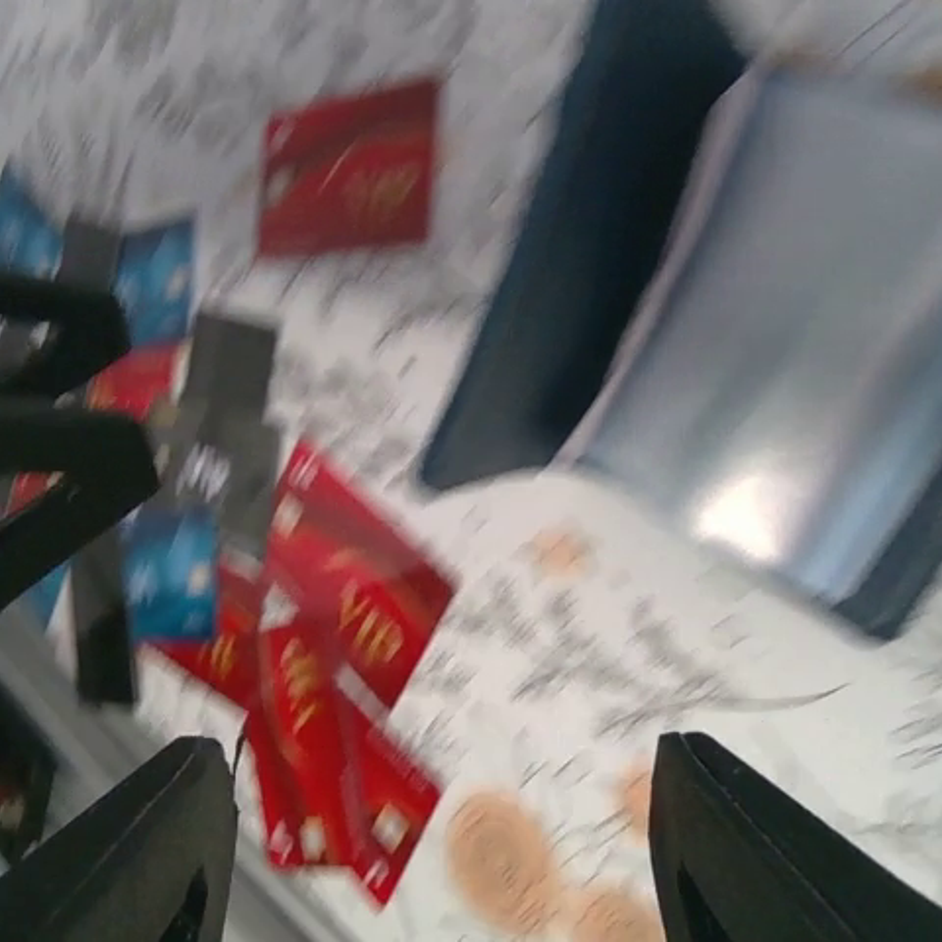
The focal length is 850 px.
Input: Which vertical direction in the frame moves the gripper away from the red VIP card @ (354,146)?
Output: down
Input: quick one: in the image, would the red VIP card @ (354,146) go down or up to get to the blue VIP card @ (169,540)?
Output: down
Input: To avoid the blue VIP card @ (169,540), does the gripper go right or left?
Output: right
